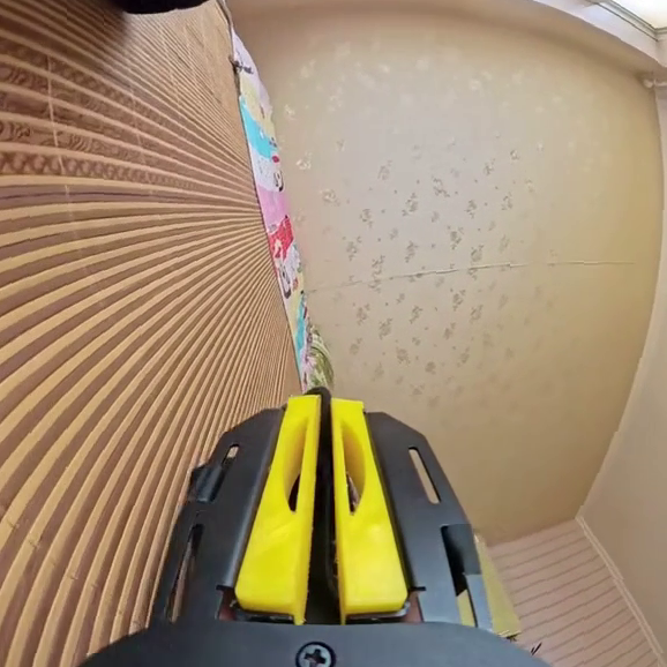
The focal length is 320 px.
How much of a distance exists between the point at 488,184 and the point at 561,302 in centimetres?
91.6

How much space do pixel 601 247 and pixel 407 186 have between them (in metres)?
1.411

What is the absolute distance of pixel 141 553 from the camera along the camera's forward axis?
11.2 centimetres

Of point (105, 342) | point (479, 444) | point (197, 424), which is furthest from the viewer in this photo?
point (479, 444)

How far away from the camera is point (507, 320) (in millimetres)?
1883

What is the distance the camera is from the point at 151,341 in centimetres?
19.2

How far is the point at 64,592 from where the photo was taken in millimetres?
62

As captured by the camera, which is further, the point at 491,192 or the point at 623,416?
the point at 623,416

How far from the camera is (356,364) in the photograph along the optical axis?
1897mm

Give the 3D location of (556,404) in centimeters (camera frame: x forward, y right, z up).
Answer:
(213.0, 173.3, -46.4)

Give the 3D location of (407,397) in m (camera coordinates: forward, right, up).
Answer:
(2.001, 0.473, -0.394)

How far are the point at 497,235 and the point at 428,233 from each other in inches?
16.51

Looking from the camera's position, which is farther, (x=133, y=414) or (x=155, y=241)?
(x=155, y=241)

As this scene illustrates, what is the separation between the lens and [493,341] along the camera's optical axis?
192.2cm

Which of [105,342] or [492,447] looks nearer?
[105,342]

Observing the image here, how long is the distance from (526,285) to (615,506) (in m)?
2.568

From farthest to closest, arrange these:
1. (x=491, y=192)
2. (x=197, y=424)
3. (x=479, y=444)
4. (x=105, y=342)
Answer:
(x=479, y=444), (x=491, y=192), (x=197, y=424), (x=105, y=342)

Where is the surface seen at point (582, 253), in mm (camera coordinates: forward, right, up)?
(1758, 1592, 606)

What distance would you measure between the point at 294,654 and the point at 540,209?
7.178ft

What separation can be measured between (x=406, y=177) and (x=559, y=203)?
968mm

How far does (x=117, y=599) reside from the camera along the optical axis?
8.4 centimetres

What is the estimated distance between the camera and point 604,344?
1996 mm

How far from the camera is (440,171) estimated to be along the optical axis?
5.199ft
